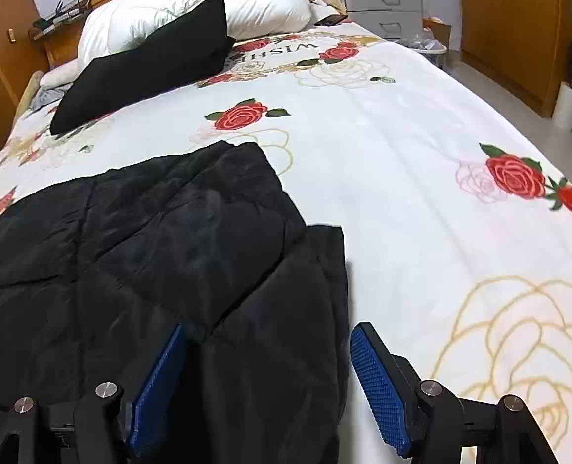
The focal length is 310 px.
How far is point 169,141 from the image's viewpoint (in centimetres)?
44.9

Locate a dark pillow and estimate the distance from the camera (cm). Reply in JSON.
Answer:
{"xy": [151, 63], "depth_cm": 60.3}

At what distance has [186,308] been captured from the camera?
0.135 meters

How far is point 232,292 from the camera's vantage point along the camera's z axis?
0.459 feet

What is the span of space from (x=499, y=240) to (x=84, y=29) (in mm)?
1406

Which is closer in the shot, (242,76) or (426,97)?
(426,97)

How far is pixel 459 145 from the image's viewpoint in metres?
0.335

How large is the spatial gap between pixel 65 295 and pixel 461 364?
0.839 feet

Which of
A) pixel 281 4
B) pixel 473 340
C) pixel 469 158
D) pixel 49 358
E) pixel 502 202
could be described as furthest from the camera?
pixel 281 4

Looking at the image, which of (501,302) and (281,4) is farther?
(281,4)

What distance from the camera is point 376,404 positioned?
0.084 metres

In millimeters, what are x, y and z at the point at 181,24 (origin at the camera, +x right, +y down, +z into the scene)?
(-248, -526, 599)

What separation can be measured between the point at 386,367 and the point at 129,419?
0.076m

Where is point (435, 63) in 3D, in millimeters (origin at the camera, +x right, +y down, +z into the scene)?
(616, -693, 996)

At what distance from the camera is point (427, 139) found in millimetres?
349

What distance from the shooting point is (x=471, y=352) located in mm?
171

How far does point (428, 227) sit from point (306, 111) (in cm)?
27.3

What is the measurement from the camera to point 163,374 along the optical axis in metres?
0.084

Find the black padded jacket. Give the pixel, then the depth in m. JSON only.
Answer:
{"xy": [111, 266], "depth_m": 0.154}
